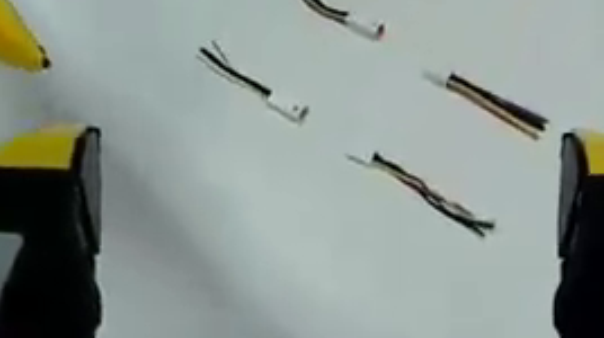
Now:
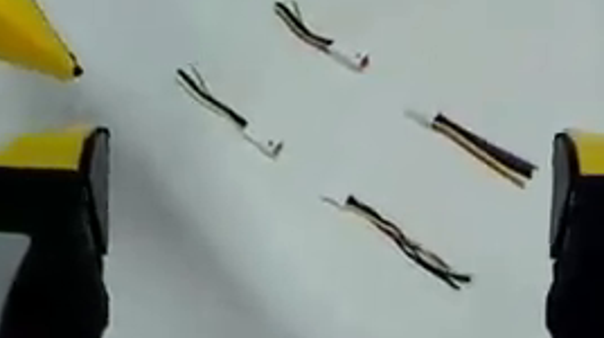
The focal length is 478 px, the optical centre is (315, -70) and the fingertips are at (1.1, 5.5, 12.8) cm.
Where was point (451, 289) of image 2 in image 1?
[476, 236]
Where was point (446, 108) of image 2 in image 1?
[458, 69]
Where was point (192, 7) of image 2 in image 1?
out of view
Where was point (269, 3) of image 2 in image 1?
out of view
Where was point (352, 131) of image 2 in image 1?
[372, 95]
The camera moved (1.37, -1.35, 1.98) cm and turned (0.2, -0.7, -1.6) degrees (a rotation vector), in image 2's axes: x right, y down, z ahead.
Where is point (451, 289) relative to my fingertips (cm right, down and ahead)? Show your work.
Same point in image 1: (476, 236)
Lens distortion: too large to triangulate
Depth by eye ≈ 17.2 cm
Right of the camera ≈ 6.5 cm
Down from the camera ≈ 17.0 cm
Offset = (right, down, depth) - fingertips = (6.5, 17.0, 17.2) - (1.1, 5.5, 12.8) = (5.4, 11.5, 4.4) cm
Is that point where the fingertips would close? no
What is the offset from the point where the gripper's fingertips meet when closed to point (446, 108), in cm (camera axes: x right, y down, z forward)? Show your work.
Same point in image 1: (458, 69)
Lens distortion: too large to triangulate
Depth by eye ≈ 26.1 cm
Right of the camera ≈ 7.7 cm
Down from the camera ≈ 10.5 cm
Offset = (right, down, depth) - fingertips = (7.7, 10.5, 26.1) - (1.1, 5.5, 12.8) = (6.6, 5.0, 13.3) cm
Is that point where the fingertips would close? no
